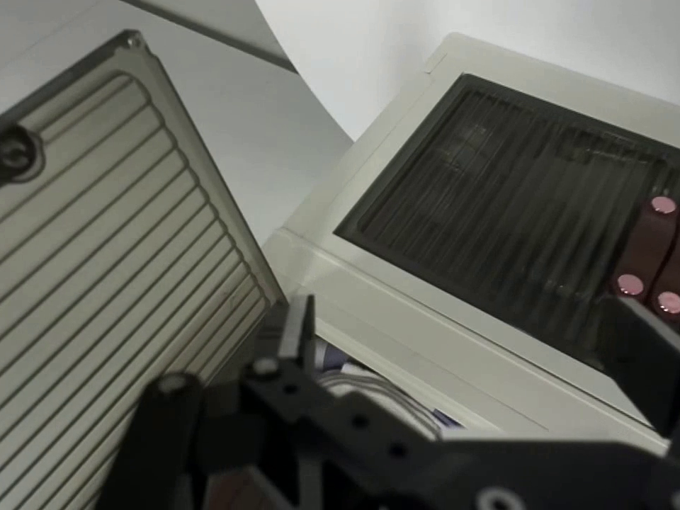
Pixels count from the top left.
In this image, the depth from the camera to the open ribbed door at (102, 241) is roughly 22.3cm.
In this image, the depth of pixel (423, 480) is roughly 7.7cm.
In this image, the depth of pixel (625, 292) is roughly 31.9cm.
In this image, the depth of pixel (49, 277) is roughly 21.0cm.
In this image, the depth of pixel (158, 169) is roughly 23.2cm.
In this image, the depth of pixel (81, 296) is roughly 22.4cm.
